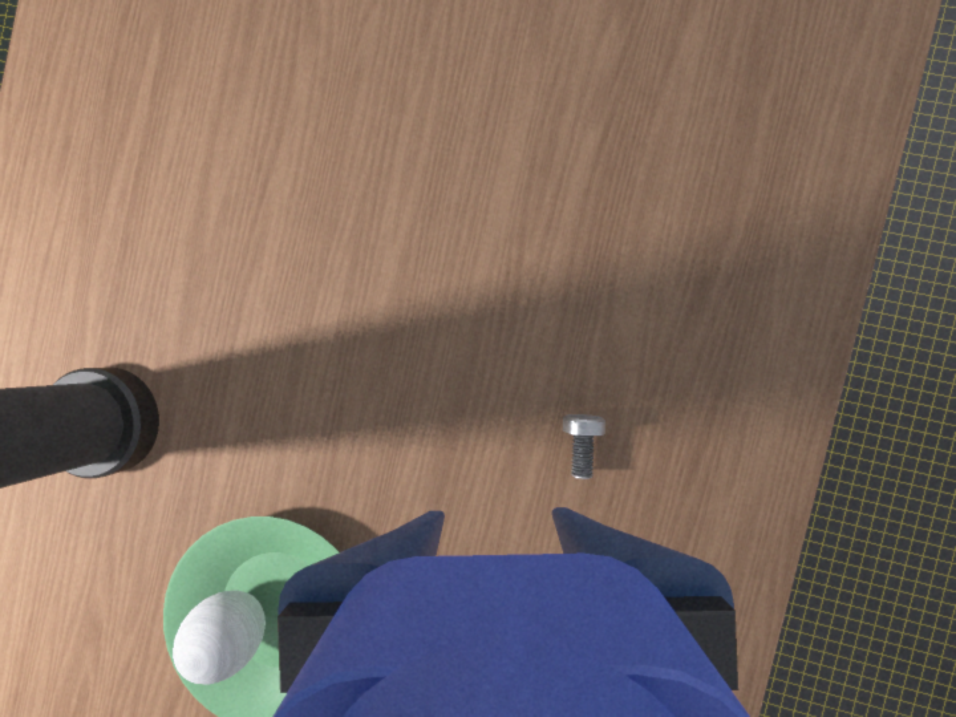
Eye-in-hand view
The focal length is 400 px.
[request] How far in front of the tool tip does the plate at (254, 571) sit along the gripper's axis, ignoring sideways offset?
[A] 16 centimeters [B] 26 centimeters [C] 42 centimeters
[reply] A
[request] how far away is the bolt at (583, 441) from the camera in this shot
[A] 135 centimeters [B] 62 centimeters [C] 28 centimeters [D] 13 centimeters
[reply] C
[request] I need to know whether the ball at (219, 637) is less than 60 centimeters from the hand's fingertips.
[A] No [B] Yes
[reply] B
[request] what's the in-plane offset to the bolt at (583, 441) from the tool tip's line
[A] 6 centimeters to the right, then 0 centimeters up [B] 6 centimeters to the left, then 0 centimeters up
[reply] A
